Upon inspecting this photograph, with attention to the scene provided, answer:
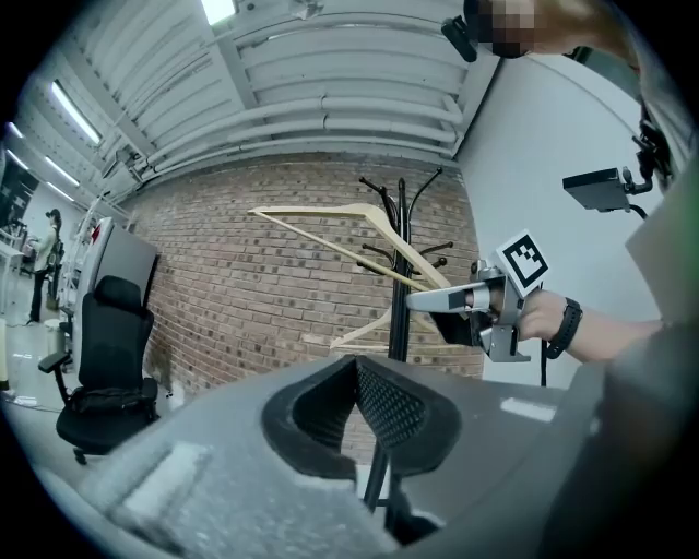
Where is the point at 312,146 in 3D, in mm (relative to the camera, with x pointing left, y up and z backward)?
(325, 1097, -1165)

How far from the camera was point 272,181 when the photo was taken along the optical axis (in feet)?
3.603

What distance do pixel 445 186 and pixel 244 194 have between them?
1548 mm

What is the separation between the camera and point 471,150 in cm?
93.8

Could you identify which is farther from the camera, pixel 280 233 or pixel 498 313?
pixel 280 233

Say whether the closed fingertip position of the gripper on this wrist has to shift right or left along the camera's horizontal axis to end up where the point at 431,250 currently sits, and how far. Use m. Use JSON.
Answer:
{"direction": "right", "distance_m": 0.259}

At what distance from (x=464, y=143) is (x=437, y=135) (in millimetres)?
417

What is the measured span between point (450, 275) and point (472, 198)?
2.203 ft

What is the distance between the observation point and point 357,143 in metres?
1.160

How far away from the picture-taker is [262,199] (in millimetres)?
1052

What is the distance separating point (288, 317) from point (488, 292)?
2.823 feet

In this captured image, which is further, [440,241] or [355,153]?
[355,153]

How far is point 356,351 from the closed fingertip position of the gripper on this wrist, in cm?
74.7

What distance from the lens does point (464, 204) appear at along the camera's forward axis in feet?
3.343

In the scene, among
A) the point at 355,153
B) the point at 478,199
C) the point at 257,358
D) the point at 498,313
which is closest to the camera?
the point at 498,313

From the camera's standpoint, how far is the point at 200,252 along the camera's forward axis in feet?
3.126

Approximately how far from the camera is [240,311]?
2.768 feet

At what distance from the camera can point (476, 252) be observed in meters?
0.918

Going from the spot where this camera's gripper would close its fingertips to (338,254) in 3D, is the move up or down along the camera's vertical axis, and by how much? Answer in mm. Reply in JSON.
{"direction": "up", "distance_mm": 175}

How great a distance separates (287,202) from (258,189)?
1.071 ft

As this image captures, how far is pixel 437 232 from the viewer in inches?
37.72

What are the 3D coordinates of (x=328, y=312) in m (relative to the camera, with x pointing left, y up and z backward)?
(0.121, -0.190, -0.840)

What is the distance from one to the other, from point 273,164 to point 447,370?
1915mm

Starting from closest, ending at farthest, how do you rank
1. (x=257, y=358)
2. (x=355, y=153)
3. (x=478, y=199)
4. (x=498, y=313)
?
(x=498, y=313) < (x=257, y=358) < (x=478, y=199) < (x=355, y=153)

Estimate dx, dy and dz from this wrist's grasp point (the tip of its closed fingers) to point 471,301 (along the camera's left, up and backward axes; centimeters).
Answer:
(-13.1, 2.4, -5.6)

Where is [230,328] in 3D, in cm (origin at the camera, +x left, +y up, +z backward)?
(70.6, -30.5, -81.8)

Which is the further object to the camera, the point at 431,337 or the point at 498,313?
the point at 431,337
